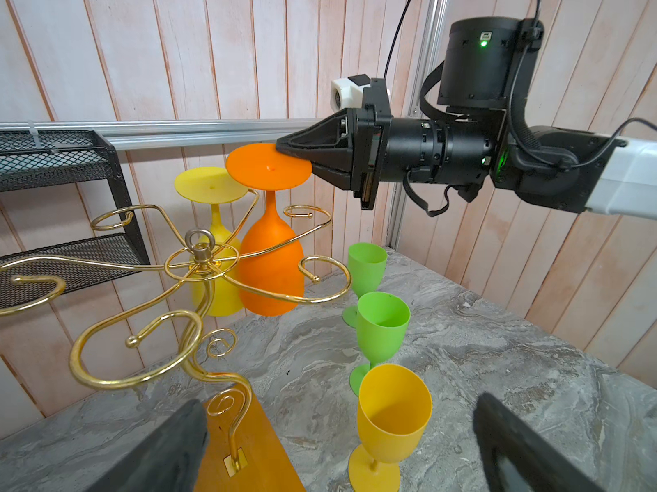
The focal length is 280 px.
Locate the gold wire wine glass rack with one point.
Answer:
(199,256)

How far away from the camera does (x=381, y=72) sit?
2.198 feet

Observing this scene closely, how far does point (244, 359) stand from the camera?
52.6 cm

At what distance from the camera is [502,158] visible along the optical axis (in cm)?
22.2

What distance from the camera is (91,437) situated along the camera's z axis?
405 millimetres

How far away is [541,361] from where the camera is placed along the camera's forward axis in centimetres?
55.6

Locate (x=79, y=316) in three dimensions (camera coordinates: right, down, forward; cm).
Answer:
(-37.5, 10.0, 43.1)

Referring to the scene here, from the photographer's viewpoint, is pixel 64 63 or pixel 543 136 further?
pixel 64 63

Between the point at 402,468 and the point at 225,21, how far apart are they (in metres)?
0.672

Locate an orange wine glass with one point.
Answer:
[269,272]

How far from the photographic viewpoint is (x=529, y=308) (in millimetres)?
711

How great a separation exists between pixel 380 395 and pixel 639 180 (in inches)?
12.54

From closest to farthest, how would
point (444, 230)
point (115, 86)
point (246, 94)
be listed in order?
point (115, 86)
point (246, 94)
point (444, 230)

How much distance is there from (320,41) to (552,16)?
47.6 cm

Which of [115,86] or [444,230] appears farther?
[444,230]

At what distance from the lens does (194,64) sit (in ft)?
1.395

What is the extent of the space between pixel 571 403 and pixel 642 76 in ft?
1.885

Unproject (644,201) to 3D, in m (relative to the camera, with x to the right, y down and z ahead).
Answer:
(0.233, -0.030, 0.193)

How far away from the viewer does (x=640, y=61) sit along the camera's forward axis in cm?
48.2
